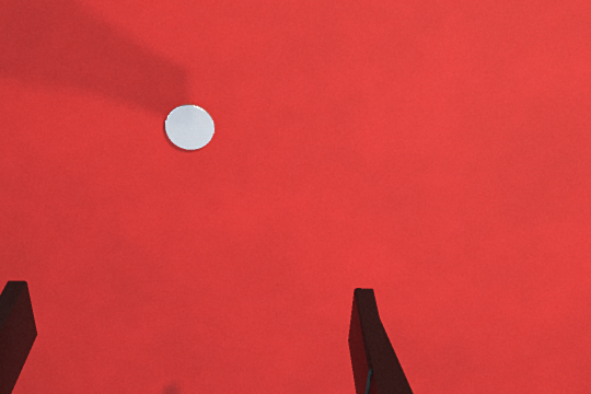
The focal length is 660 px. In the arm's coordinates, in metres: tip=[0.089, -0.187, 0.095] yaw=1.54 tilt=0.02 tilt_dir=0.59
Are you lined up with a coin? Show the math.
Coin: pixel (189, 126)
Going straight down, the gripper lands at: (213, 151)
Gap right in the image ≈ -0.008 m
Gap up in the image ≈ 0.011 m
Image right, in the arm's axes = (cos(yaw), sin(yaw)) = (cos(1.54), sin(1.54)) = (0.031, 1.000)
Image up, in the arm's axes = (-sin(yaw), cos(yaw)) = (-1.000, 0.031)
Move = gap right × image right + gap up × image up = -0.008 × (0.031, 1.000) + 0.011 × (-1.000, 0.031) = (-0.011, -0.008) m
Goal = tip + move = (0.089, -0.187) + (-0.011, -0.008) = (0.078, -0.195) m
Length of the move = √((-0.011)² + (-0.008)²) = 0.014 m
Lined up (within 0.02 m)? 0.014 < 0.02, so yes
